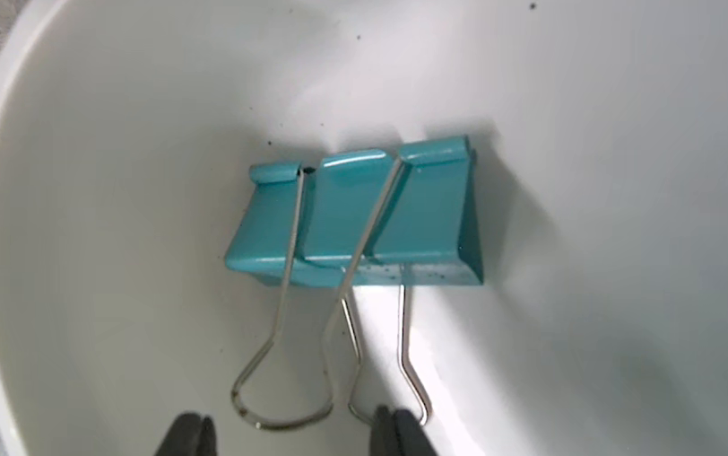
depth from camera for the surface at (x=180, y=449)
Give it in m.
The surface at (x=180, y=449) sits about 0.080 meters away.
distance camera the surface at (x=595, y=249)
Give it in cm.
Depth: 11.4 centimeters.
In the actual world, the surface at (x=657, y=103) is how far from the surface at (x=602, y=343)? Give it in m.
Just about 0.040 meters.
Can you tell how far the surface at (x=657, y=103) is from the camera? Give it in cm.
10.8 centimeters or so.
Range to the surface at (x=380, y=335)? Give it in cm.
Approximately 12.9 centimeters.
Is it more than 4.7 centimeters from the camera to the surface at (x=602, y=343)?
yes
